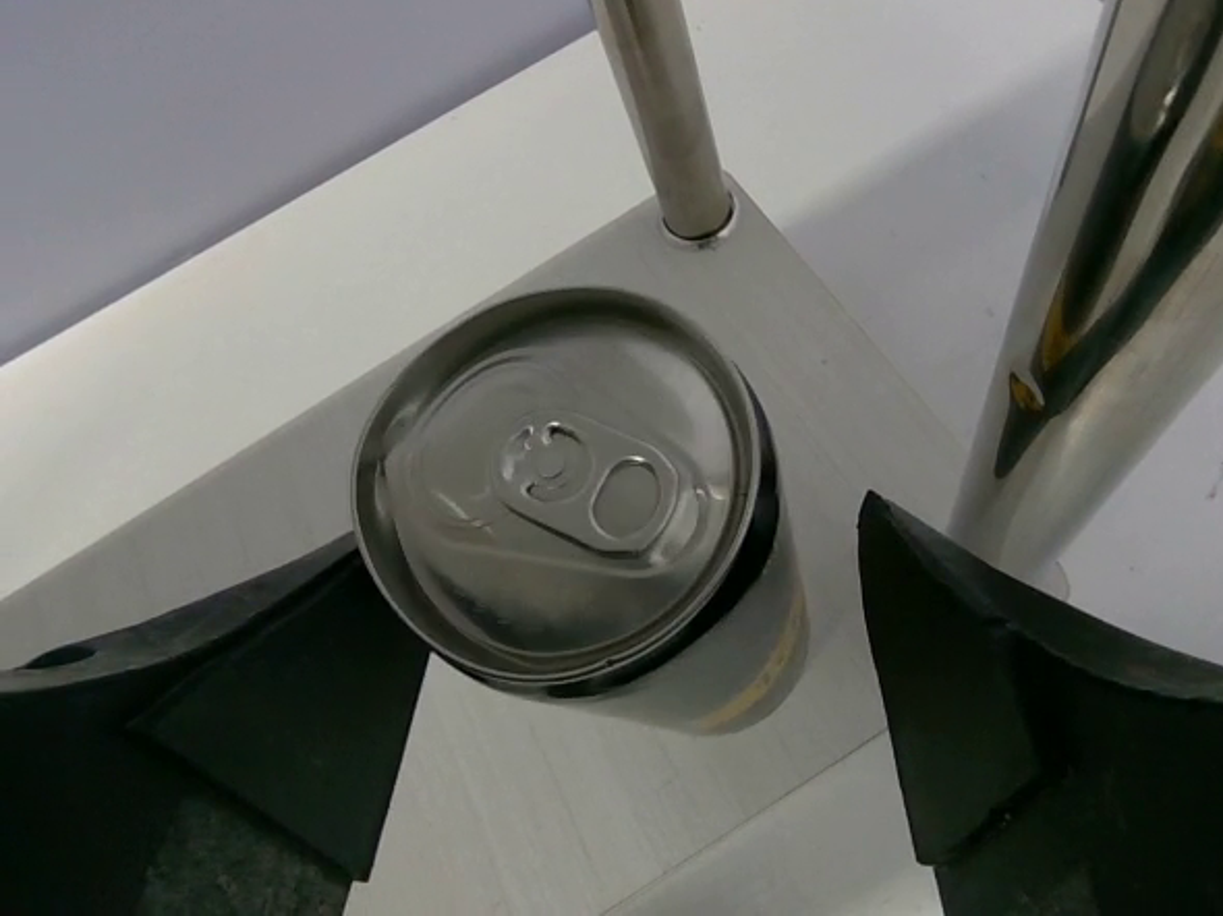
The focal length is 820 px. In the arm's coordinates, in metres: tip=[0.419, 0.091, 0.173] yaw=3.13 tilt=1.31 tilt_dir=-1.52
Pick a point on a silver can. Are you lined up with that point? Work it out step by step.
Silver can: at (573, 521)
Spot straight below the gripper: (651, 515)
Gap right in the image ≈ 0.001 m
Gap up in the image ≈ -0.013 m
Image right, in the arm's axes = (cos(yaw), sin(yaw)) = (cos(3.13), sin(3.13)) = (-1.000, 0.012)
Image up, in the arm's axes = (-sin(yaw), cos(yaw)) = (-0.012, -1.000)
Move = gap right × image right + gap up × image up = 0.001 × (-1.000, 0.012) + (-0.013) × (-0.012, -1.000) = (-0.001, 0.013) m
New position = tip + move = (0.419, 0.091) + (-0.001, 0.013) = (0.418, 0.104) m
Length of the move = √((-0.001)² + 0.013²) = 0.013 m
Lined up (within 0.02 m)? 0.013 < 0.02, so yes
